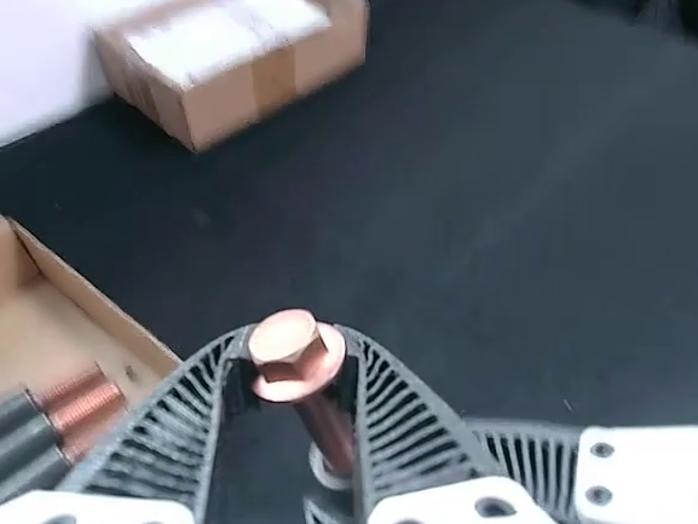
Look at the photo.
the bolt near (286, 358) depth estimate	11.3 cm.
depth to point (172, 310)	31.6 cm.
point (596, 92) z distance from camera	47.3 cm.
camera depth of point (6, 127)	42.3 cm.
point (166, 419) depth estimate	9.6 cm.
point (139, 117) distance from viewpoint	41.6 cm.
